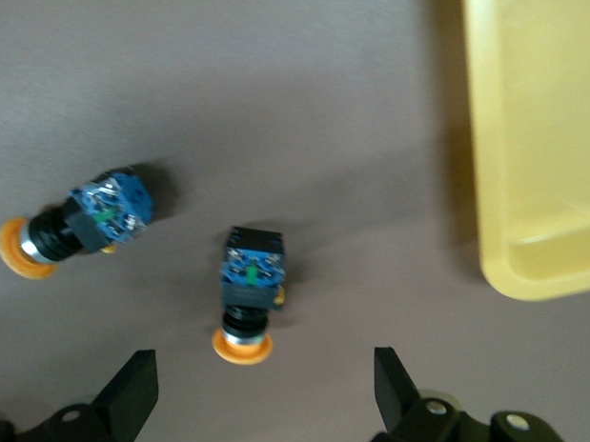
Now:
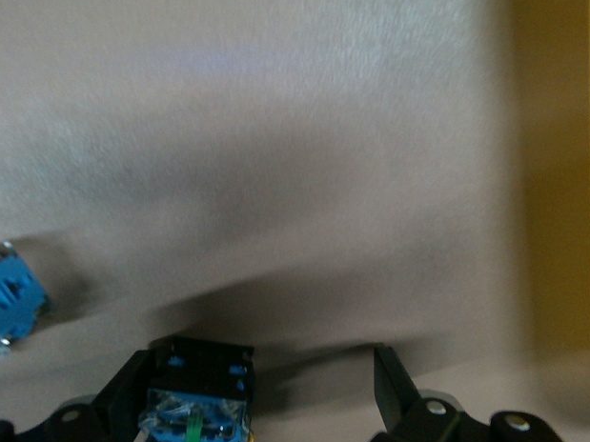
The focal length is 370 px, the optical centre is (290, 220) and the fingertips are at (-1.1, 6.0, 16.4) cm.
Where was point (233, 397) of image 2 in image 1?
[274, 252]
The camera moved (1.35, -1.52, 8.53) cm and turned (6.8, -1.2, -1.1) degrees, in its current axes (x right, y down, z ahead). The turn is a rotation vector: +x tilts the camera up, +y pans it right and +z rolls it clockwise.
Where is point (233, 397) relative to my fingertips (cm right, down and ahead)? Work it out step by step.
Same point in image 1: (274, 252)
Lens distortion: small
With the camera's turn undone = (274, 252) rotated by (-6.8, 1.2, 1.1) degrees = (281, 297)
Disparity in y = 297 − 397 = -100 px
Pixels from centre = 297 − 220 = 77 px
Depth = (focal length × move down − pixels from centre × move ahead) ÷ disparity = (370 × (-1.52) − 77 × 8.53) ÷ (-100) = (-562.4 − 656.81) ÷ (-100) = -1219.21 ÷ (-100) = 12.2 cm
Right of the camera = (x − centre x) × depth ÷ focal length = (233 − 290) × 12.2 ÷ 370 = -1.9 cm
Down from the camera = (y − centre y) × depth ÷ focal length = (397 − 220) × 12.2 ÷ 370 = 5.8 cm
Offset = (right, down, depth) − fingertips = (-1.9, 5.8, 12.2) − (-1.1, 6.0, 16.4) = (-0.8, -0.2, -4.2) cm
Between the fingers? maybe
